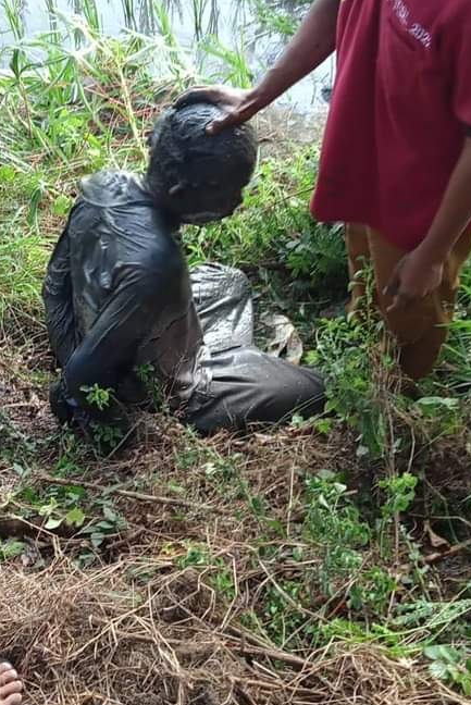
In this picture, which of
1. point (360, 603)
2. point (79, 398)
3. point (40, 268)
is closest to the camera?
point (360, 603)

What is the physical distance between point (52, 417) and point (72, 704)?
0.93 meters

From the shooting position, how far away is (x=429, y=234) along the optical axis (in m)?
2.03

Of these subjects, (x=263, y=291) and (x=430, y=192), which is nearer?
(x=430, y=192)

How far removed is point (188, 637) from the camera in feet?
6.11

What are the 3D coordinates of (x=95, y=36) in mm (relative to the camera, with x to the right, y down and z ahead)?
(-606, -1365, 3811)

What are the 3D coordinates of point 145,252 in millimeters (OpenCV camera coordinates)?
(-210, -232, 2081)

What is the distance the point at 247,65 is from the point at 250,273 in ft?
4.93

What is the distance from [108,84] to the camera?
3.72 meters

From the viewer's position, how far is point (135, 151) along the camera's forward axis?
337 cm

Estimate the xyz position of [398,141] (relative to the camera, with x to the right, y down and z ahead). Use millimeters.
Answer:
(367, -475, 2027)

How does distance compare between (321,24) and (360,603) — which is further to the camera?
(321,24)

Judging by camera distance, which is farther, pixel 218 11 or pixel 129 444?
pixel 218 11

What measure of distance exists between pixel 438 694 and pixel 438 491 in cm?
55

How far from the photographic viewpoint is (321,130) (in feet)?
12.6

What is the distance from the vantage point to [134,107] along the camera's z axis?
145 inches

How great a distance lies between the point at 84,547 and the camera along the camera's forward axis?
7.03 feet

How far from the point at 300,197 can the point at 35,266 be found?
3.04 ft

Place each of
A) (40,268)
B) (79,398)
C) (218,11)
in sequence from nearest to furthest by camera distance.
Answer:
(79,398) → (40,268) → (218,11)

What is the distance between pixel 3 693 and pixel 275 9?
12.2 feet

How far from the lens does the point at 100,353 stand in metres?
2.14

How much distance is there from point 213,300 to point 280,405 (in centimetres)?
44

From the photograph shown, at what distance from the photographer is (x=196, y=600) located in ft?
6.37
